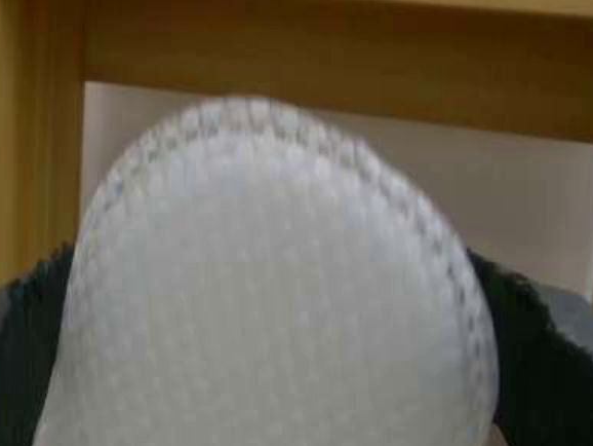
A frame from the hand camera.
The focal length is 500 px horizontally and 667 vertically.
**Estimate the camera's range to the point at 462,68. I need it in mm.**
1262 mm, roughly.

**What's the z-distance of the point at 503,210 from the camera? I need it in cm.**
That's 142.1 cm.

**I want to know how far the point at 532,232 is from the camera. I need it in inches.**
Around 55.7 in.

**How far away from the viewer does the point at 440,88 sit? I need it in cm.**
127.3 cm or so.

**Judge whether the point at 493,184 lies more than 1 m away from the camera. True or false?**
True.

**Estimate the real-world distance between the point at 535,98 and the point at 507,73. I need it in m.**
Somewhere around 0.078 m.

